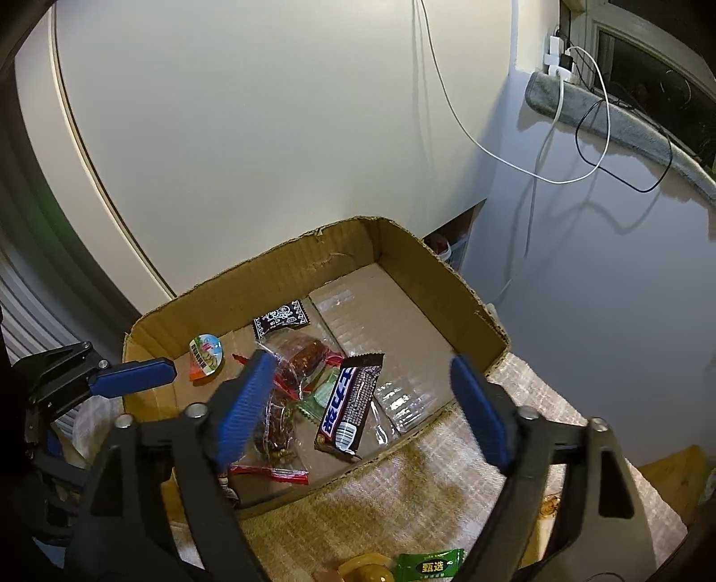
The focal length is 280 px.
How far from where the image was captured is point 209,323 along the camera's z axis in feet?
0.723

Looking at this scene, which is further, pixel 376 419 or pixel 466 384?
pixel 376 419

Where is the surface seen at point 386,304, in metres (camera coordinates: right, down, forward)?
(0.024, 0.020, 0.247)

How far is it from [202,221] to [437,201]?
377 millimetres

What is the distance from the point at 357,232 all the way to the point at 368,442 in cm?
17.7

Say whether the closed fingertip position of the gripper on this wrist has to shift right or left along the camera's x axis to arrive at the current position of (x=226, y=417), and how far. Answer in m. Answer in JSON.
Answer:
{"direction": "left", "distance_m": 0.041}

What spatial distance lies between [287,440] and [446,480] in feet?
0.378

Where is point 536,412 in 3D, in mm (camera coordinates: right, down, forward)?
(56, 42, 68)

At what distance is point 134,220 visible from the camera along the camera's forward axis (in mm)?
176

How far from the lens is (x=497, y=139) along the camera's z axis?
1.498ft

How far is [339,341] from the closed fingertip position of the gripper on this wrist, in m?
0.097

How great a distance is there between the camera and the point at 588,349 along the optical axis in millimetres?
489

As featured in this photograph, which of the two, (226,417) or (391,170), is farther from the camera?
(391,170)

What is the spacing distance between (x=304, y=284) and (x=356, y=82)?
0.215 meters

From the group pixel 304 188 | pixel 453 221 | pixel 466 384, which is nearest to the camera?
pixel 466 384

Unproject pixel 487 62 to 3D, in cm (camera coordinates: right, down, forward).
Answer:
(20.9, -36.1, 30.5)

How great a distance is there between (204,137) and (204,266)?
0.432 ft

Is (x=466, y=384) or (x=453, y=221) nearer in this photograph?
(x=466, y=384)

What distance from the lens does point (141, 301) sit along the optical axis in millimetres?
212

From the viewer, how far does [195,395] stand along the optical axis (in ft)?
0.637

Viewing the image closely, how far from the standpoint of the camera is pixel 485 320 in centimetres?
16.6

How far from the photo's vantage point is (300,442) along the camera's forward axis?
0.172m

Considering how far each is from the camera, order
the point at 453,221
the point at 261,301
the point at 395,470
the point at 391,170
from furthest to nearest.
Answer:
the point at 453,221 → the point at 391,170 → the point at 261,301 → the point at 395,470

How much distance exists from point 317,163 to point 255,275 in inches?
5.40

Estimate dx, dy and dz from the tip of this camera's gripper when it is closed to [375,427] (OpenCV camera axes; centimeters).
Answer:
(1.0, 6.7, 4.9)

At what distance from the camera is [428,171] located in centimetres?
39.3

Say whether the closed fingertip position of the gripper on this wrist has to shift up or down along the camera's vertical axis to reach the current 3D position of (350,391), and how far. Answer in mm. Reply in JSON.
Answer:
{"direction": "down", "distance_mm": 35}
